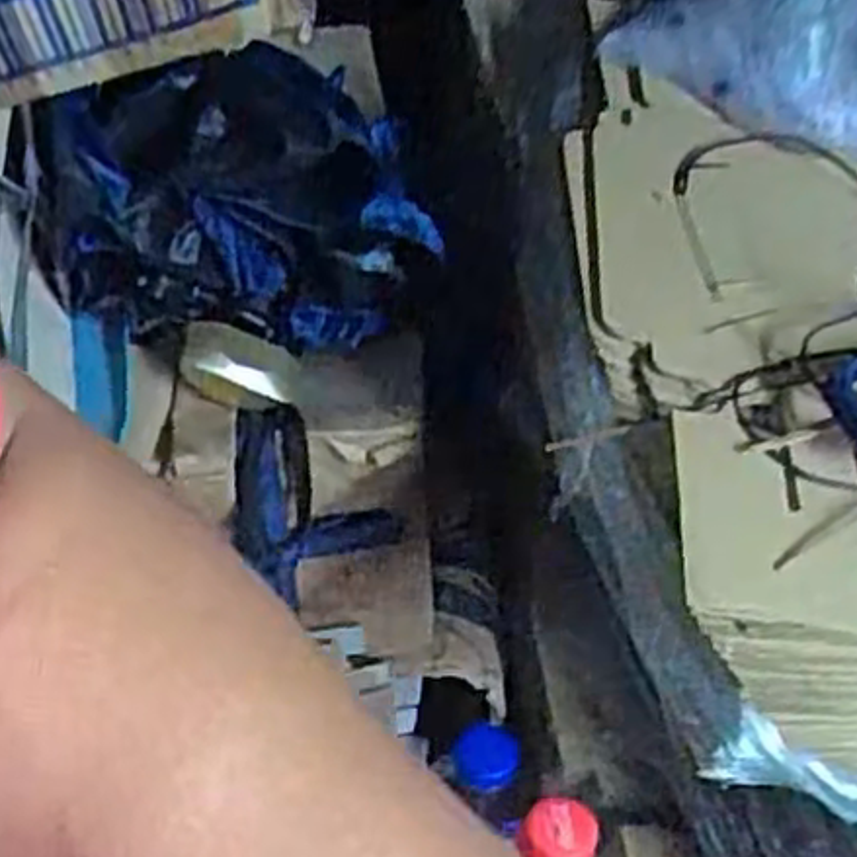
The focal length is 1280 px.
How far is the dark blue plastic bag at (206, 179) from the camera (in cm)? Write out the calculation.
Opposite edges: (30, 234), (441, 234)
Real size ≈ 17.1 cm
Size in the image = 441 - 30 = 411 px
Depth = focal length · real size / size in the image = 1280 · 17.1 / 411 = 53.3 cm
